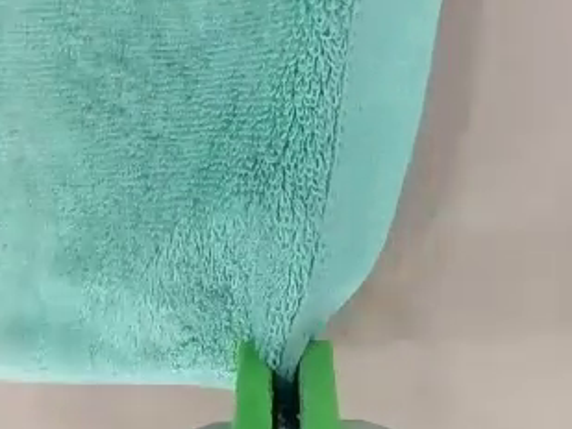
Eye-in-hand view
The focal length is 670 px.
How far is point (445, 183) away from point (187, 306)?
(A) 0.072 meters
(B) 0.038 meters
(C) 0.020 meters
(A)
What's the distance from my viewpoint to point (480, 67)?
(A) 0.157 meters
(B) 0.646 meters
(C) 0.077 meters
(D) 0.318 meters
(A)
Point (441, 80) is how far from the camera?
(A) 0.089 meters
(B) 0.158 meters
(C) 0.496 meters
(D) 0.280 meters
(B)
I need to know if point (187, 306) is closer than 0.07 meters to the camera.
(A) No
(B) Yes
(A)
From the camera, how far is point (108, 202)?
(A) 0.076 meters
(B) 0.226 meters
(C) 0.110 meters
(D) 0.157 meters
(D)
